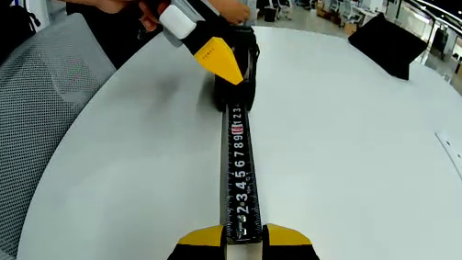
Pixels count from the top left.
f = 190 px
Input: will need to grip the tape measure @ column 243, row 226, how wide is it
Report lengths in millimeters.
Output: About 22 mm
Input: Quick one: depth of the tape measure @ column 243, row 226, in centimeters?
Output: About 11.0 cm
